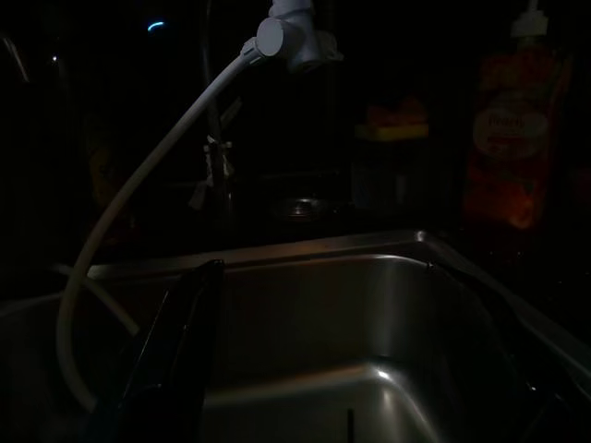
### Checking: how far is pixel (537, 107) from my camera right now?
40.1 centimetres

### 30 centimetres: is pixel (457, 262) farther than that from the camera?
yes

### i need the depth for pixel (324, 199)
55.5 centimetres

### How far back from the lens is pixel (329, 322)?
48.0 centimetres

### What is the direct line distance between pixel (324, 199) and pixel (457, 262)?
20.5 centimetres

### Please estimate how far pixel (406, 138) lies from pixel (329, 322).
25.7 centimetres

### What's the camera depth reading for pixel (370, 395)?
47.3 centimetres

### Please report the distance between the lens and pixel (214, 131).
46.6 centimetres

